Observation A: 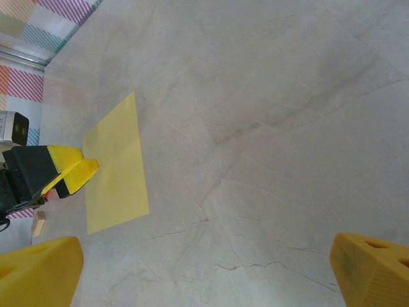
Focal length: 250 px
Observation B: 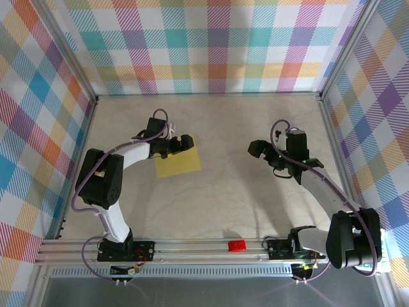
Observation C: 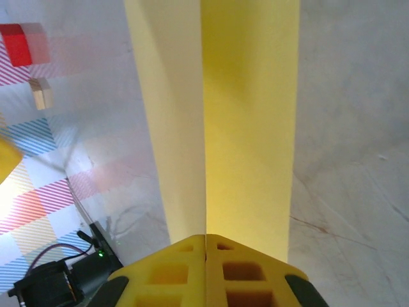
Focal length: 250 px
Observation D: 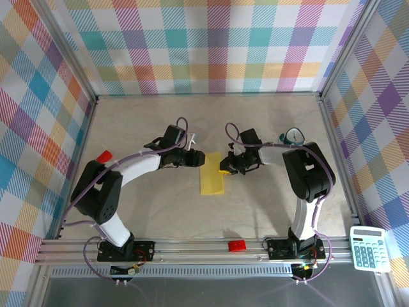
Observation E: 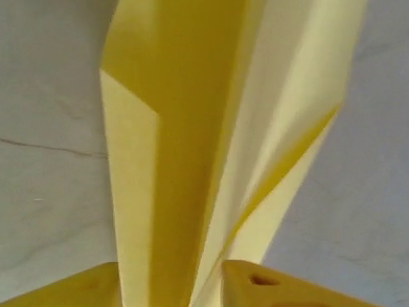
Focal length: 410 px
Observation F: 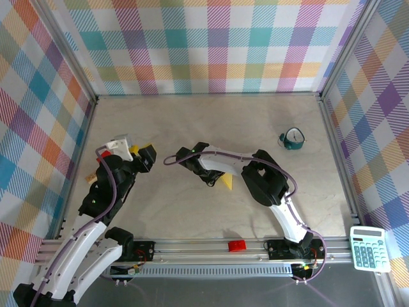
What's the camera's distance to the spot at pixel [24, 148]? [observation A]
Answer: 0.274 meters
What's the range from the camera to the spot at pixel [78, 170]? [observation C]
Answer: 0.438 meters
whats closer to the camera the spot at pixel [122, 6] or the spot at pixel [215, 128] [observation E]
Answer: the spot at pixel [122, 6]
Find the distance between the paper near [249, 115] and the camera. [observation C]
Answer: 0.086 meters
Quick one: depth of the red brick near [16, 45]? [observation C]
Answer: 0.400 meters
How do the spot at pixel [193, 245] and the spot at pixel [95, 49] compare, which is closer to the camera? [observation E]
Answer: the spot at pixel [95, 49]
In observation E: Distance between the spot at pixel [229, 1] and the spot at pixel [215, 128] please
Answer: 0.033 meters
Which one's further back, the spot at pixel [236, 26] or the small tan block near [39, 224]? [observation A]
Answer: the small tan block near [39, 224]
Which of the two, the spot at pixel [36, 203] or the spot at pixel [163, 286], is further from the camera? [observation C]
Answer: the spot at pixel [36, 203]
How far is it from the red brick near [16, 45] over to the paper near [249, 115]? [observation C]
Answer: 0.473 meters
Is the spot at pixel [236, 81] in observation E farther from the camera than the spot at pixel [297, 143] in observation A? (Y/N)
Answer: N
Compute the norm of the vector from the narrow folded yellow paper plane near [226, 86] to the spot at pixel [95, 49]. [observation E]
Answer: 0.036 meters
